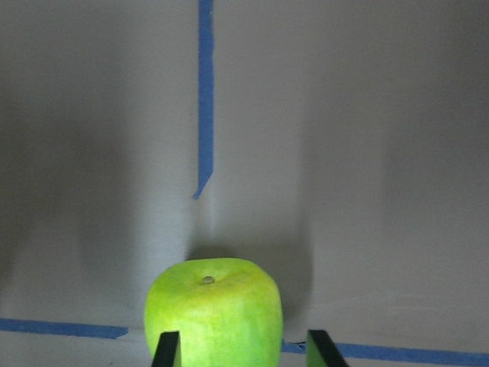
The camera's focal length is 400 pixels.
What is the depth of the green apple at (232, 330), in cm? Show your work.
Actual span: about 7.8 cm
Endpoints: (145, 330), (282, 330)
Apparent span = 282 - 145 = 137 px
Distance from the camera = focal length * actual span / apparent span = 400 * 7.8 / 137 = 22.8 cm
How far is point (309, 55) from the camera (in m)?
0.243
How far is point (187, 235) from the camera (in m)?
0.270
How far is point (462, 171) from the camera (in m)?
0.239
